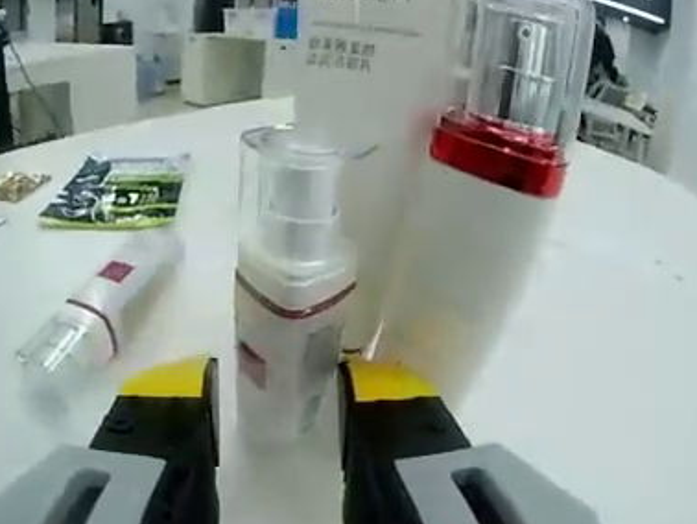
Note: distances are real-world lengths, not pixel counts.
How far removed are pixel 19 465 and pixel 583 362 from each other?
11.55 inches

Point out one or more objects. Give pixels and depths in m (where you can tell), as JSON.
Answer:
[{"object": "tall white tube", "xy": [382, 72], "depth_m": 0.101}, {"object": "red collar", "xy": [496, 155], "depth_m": 0.086}, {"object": "white table", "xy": [677, 366]}, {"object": "magazine", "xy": [118, 190], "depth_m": 0.291}, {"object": "small white pump bottle", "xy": [290, 312], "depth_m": 0.096}]

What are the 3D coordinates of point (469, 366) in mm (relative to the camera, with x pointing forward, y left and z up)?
(116, -38, -33)

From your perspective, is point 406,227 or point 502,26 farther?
point 406,227

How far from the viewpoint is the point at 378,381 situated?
0.105 m

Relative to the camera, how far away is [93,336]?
140 mm

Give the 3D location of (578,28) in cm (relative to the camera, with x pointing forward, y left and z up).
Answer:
(7.0, -5.9, 5.2)

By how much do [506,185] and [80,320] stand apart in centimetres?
17.0

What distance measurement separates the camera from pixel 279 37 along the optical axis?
2561 mm

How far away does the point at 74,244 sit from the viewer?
226 mm

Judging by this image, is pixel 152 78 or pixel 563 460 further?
pixel 152 78

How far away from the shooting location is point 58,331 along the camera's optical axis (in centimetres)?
13.3

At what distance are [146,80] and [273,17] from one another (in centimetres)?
174.1

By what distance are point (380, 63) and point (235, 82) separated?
11.584ft

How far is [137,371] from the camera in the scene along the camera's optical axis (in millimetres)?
156

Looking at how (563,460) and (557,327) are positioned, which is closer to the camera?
(563,460)

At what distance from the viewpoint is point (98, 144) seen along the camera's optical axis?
37.9 centimetres

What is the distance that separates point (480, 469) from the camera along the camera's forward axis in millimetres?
66
